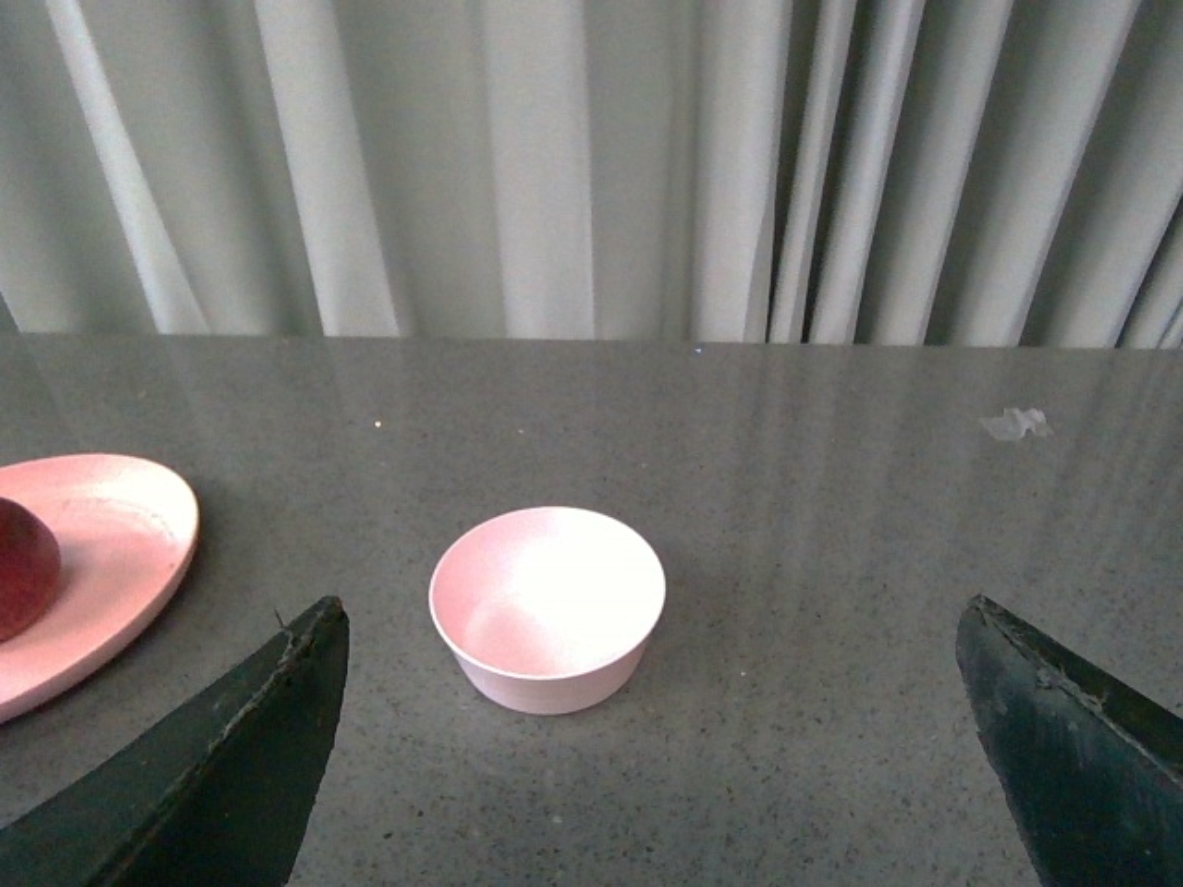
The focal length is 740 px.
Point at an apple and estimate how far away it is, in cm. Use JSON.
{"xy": [30, 555], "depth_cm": 40.3}
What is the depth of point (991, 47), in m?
0.55
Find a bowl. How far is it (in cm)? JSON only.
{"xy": [548, 595], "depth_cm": 43.0}
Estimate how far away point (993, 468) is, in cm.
54.7
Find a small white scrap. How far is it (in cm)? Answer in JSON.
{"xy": [1008, 425], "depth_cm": 59.8}
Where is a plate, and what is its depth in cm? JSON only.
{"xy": [121, 512], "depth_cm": 49.4}
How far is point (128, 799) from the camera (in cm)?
6.4
